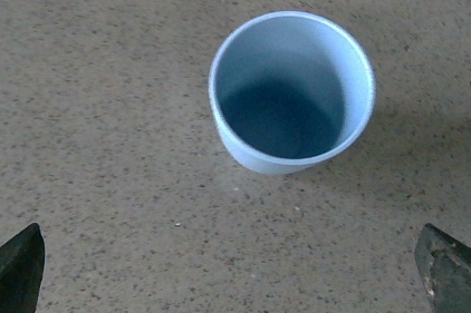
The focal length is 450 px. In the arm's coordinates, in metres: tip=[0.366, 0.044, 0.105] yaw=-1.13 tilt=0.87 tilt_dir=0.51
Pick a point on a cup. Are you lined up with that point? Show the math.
Cup: at (291, 79)
Spot straight below the gripper: (213, 283)
Offset right in the image ≈ 0.049 m
Offset up in the image ≈ 0.122 m
Image right, in the arm's axes = (cos(yaw), sin(yaw)) = (cos(-1.13), sin(-1.13)) = (0.427, -0.904)
Image up, in the arm's axes = (-sin(yaw), cos(yaw)) = (0.904, 0.427)
Move = offset right · image right + offset up · image up = 0.049 · (0.427, -0.904) + 0.122 · (0.904, 0.427) = (0.131, 0.008) m
Goal = tip + move = (0.366, 0.044) + (0.131, 0.008) = (0.497, 0.052) m
Distance to move = √(0.131² + 0.008²) = 0.131 m
Lined up (within 0.02 m)? 0.131 ≥ 0.02, so no
